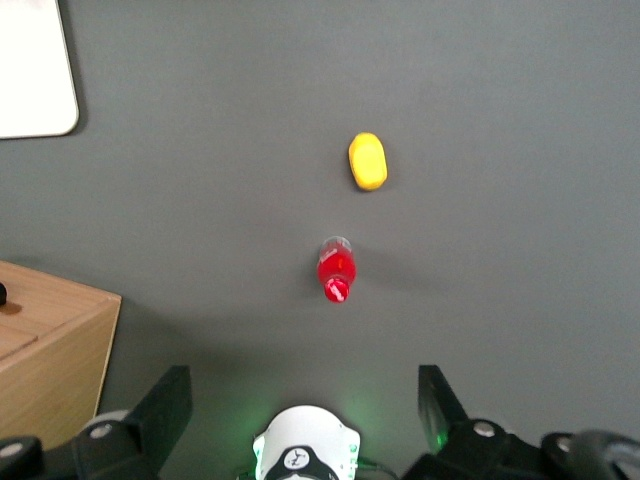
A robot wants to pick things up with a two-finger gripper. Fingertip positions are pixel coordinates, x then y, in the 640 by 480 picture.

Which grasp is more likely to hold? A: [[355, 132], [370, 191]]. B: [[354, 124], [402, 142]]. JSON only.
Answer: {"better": "A", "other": "slips"}

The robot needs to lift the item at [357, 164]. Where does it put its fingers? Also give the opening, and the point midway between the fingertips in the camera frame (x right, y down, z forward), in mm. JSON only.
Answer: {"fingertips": [[343, 164], [389, 158]], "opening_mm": 71, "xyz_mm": [63, -118, 579]}

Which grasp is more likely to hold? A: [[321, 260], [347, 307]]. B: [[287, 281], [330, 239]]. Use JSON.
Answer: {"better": "A", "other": "misses"}

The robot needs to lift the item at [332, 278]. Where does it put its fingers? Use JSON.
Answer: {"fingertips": [[314, 281], [355, 277]]}

